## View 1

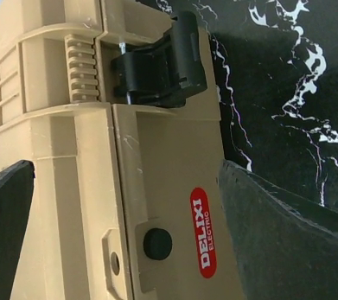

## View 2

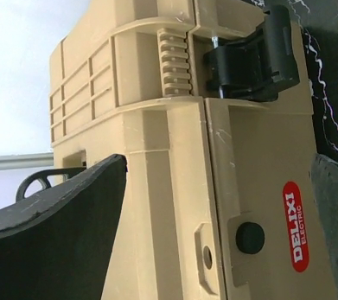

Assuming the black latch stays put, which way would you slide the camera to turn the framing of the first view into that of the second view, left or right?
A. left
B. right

A

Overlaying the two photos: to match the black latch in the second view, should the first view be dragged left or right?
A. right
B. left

A

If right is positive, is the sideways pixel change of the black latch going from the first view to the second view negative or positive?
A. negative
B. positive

B

